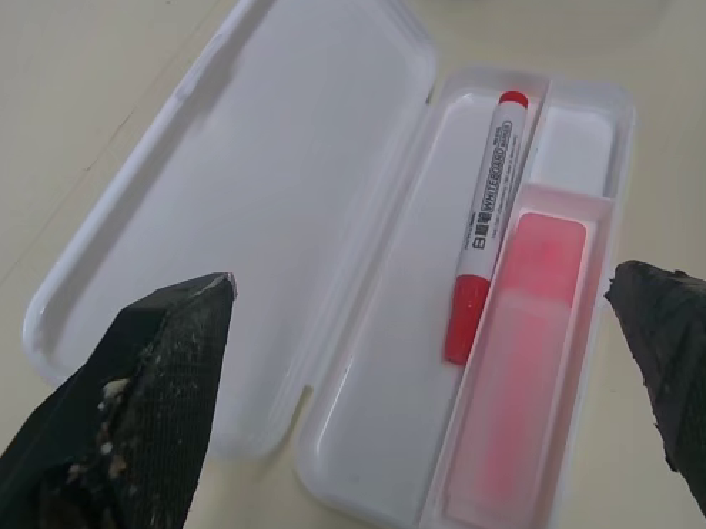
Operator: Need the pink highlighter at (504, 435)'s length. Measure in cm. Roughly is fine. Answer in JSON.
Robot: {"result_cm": 11}
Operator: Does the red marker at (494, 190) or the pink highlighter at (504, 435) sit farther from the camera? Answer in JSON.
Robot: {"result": "red marker"}
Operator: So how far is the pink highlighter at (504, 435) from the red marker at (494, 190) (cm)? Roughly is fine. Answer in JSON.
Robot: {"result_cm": 9}
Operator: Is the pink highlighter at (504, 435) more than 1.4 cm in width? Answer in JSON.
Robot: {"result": true}
